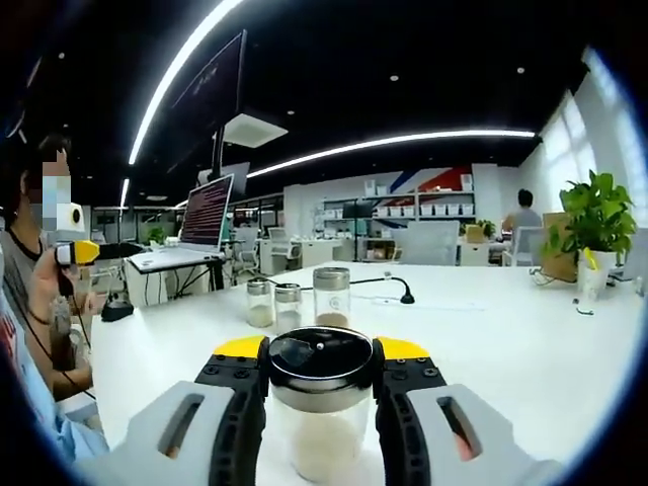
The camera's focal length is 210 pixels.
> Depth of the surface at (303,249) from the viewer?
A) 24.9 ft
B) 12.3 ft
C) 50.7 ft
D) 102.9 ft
B) 12.3 ft
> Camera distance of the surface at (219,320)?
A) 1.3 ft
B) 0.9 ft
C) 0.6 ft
A) 1.3 ft
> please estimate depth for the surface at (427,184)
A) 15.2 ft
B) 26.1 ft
A) 15.2 ft
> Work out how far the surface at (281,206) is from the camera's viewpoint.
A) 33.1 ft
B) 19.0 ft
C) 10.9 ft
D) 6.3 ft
B) 19.0 ft
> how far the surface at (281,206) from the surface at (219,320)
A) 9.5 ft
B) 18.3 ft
B) 18.3 ft
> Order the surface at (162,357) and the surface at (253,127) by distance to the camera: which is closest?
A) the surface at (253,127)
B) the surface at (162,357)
B) the surface at (162,357)
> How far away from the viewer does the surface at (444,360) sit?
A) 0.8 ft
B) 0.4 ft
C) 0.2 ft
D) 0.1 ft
A) 0.8 ft
